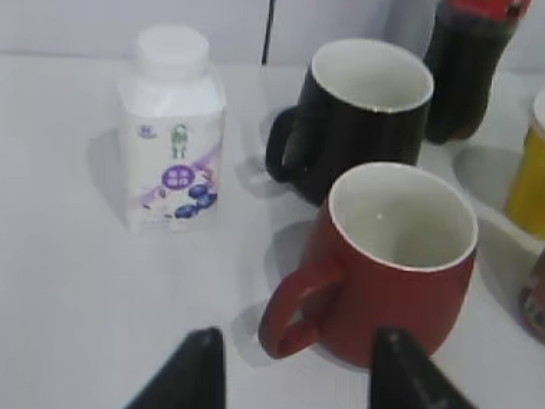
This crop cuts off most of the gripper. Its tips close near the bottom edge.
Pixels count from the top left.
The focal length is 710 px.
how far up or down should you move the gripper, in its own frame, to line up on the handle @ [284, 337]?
13 cm down.
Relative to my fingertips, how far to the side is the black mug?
4 cm right.
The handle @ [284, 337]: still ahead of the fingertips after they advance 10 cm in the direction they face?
Yes.
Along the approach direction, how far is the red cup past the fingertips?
28 cm.
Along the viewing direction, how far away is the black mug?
42 cm.
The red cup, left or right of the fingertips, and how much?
6 cm right.
